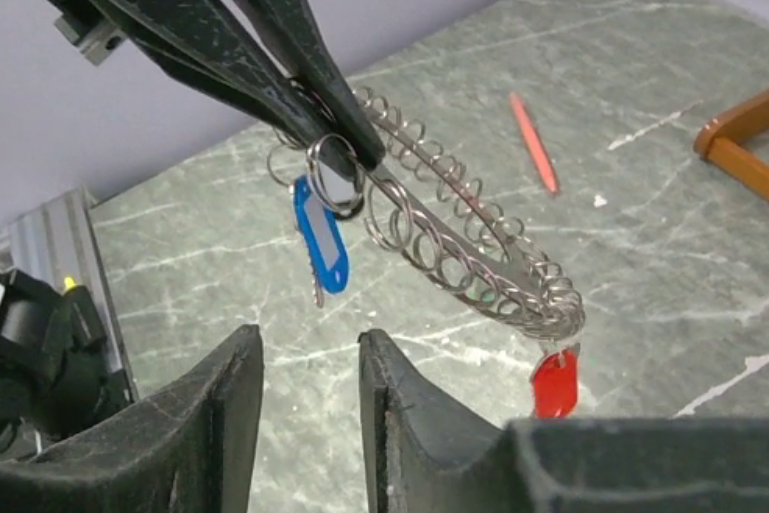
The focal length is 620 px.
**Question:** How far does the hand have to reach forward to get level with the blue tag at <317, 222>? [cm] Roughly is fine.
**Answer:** Approx. 7 cm.

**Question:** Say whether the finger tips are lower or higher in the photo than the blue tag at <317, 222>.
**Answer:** Lower.

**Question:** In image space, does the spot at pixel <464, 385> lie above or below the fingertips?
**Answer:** Below.

